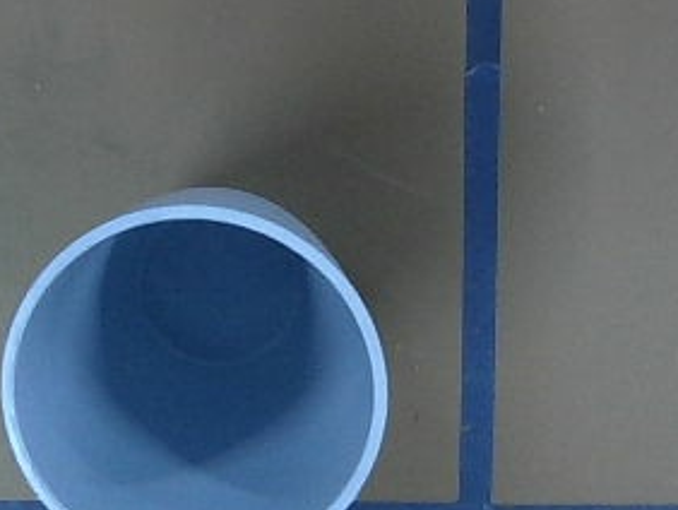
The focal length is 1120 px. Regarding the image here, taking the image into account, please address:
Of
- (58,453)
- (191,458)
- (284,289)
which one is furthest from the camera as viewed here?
(284,289)

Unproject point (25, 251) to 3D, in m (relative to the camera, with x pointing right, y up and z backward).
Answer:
(-0.093, 0.001, -0.325)

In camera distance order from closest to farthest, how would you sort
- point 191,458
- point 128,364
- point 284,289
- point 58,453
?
point 58,453 → point 191,458 → point 128,364 → point 284,289

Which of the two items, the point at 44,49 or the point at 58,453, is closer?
the point at 58,453

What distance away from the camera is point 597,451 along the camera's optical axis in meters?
0.346

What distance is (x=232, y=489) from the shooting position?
26.8cm

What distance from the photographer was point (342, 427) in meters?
0.255

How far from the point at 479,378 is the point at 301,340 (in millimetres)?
56

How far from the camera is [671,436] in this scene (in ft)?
1.136

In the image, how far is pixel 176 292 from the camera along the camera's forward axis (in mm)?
328

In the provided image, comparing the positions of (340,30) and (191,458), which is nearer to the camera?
(191,458)

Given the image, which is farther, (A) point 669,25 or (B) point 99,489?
(A) point 669,25

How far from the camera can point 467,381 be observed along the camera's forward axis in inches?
13.38

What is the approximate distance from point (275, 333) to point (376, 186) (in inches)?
2.07

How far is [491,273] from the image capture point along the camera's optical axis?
1.095 ft

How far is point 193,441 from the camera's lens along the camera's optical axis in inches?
11.41

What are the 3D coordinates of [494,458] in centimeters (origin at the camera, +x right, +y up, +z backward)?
(4.6, -6.1, -34.5)

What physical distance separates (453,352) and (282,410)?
6.2cm

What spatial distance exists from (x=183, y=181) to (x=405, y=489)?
115mm

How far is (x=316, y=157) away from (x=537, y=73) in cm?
6.7

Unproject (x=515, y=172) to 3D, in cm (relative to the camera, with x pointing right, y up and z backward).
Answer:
(5.1, 2.4, -32.8)

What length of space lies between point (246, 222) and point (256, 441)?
88mm

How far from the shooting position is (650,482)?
349 mm
